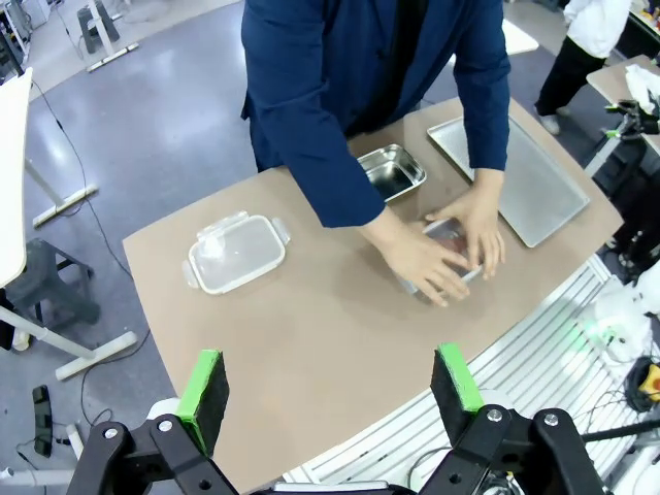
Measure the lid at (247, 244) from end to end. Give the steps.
Actual size ≈ 22.8 cm
Opposite edges: (186, 275), (283, 226)
Apparent size = sqrt((283 - 186)^2 + (275 - 226)^2) = 109 px
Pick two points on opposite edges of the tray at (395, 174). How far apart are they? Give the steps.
Actual size ≈ 11.8 cm
Opposite edges: (380, 148), (407, 191)
Apparent size = sqrt((407 - 380)^2 + (191 - 148)^2) = 51 px
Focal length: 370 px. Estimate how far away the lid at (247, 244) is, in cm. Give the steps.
Distance from the camera = focal length * actual size / apparent size = 370 * 22.8 / 109 = 77.4 cm
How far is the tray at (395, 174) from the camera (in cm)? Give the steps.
Distance from the camera = focal length * actual size / apparent size = 370 * 11.8 / 51 = 85.6 cm
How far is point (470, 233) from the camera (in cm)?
68.1
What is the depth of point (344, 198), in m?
0.58
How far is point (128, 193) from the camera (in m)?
1.88
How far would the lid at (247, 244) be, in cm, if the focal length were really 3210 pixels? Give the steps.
Distance from the camera = focal length * actual size / apparent size = 3210 * 22.8 / 109 = 671.4 cm
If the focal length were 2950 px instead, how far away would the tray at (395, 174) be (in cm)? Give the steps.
Distance from the camera = focal length * actual size / apparent size = 2950 * 11.8 / 51 = 682.5 cm
